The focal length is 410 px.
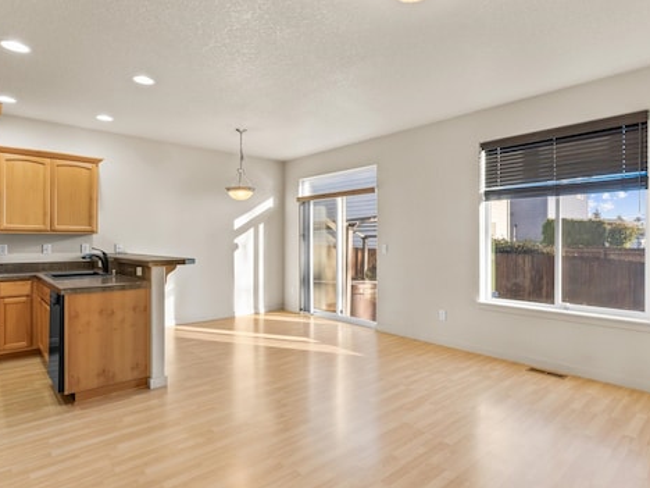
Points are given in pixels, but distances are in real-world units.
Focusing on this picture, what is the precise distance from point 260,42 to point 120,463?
9.53 ft

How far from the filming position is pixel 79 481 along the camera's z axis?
2182 mm

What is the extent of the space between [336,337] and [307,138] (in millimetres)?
2779

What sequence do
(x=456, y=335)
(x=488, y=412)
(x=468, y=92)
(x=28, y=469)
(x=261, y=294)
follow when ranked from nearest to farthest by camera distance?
1. (x=28, y=469)
2. (x=488, y=412)
3. (x=468, y=92)
4. (x=456, y=335)
5. (x=261, y=294)

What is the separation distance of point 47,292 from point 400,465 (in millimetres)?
3642

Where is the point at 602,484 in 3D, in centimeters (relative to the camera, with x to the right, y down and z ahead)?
(146, 126, 208)

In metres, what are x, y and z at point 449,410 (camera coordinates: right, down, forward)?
(0.94, 1.26, 3.02)

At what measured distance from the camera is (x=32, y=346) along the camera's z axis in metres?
4.55

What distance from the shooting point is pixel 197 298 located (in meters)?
6.34

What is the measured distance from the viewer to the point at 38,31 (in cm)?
292

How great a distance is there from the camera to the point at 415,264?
523 cm

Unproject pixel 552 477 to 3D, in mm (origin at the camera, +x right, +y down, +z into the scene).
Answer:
(1233, 1265, 2153)

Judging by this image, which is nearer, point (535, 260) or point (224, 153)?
point (535, 260)

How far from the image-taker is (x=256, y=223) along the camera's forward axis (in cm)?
706

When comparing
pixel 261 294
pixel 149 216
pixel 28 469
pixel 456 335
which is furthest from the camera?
pixel 261 294

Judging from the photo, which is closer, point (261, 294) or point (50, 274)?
point (50, 274)

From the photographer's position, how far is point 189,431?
274 cm

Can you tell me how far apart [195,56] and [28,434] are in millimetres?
2941

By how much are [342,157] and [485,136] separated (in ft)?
7.70

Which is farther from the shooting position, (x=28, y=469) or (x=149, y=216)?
(x=149, y=216)

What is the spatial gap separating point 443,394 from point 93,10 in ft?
12.2

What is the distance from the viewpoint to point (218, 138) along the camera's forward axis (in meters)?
5.83

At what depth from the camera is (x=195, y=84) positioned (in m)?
3.84
